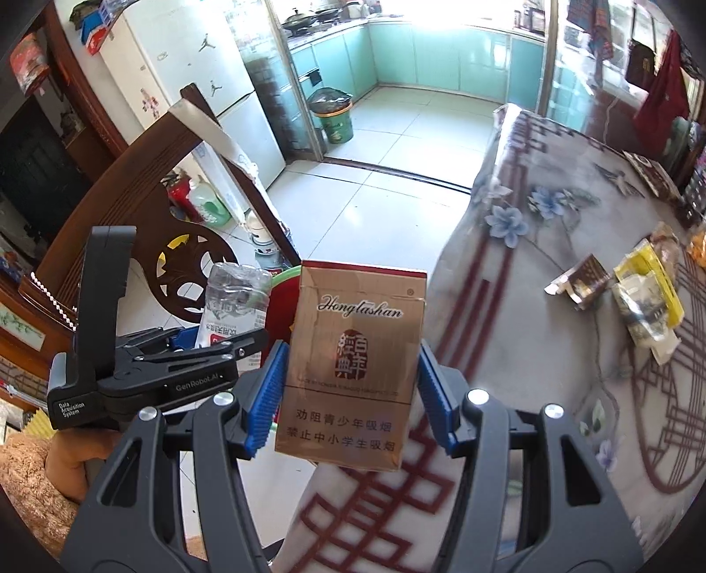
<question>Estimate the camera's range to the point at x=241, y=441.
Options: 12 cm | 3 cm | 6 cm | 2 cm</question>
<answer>6 cm</answer>
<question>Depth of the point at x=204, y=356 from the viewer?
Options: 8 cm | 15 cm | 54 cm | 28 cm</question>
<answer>15 cm</answer>
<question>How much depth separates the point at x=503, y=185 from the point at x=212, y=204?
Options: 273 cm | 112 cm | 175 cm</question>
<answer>112 cm</answer>
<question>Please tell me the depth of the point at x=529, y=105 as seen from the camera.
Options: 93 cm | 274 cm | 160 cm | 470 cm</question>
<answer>160 cm</answer>
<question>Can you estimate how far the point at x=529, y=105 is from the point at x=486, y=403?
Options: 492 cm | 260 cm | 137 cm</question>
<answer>260 cm</answer>
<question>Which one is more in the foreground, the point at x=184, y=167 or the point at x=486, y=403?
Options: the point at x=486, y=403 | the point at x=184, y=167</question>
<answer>the point at x=486, y=403</answer>
